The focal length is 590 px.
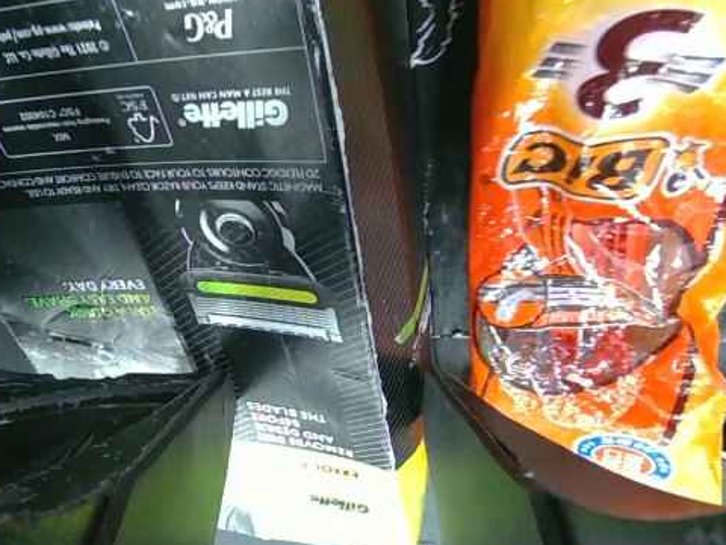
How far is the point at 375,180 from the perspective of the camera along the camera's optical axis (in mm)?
106

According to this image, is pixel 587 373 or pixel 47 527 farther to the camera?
pixel 587 373

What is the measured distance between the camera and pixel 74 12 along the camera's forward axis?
0.292 feet

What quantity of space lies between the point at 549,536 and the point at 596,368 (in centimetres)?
9.3

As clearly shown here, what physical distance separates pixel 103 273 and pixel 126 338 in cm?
1.9

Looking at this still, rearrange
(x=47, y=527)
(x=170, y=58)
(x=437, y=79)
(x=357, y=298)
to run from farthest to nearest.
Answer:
1. (x=437, y=79)
2. (x=357, y=298)
3. (x=170, y=58)
4. (x=47, y=527)

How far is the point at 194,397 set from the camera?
0.382 ft

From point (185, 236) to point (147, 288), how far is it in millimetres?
19

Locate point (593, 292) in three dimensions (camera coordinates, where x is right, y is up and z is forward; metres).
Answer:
(0.053, -0.005, 0.139)

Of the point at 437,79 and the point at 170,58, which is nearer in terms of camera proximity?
the point at 170,58

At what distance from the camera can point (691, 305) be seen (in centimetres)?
13.7

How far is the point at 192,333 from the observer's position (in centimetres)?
12.8

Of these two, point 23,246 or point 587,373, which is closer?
point 23,246

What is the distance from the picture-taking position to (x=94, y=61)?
3.68 inches

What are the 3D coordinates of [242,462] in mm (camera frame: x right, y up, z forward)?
(-32, -50, 153)

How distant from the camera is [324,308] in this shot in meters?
0.11

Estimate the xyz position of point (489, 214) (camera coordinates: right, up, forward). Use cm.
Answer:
(2.8, 1.3, 13.6)

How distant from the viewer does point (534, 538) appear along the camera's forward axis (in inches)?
2.67

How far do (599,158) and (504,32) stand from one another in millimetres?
30

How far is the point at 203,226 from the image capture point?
0.11 meters

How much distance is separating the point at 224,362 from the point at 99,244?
3.7cm

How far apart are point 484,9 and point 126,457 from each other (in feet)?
0.34

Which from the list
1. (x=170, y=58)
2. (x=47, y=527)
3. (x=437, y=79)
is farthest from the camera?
(x=437, y=79)
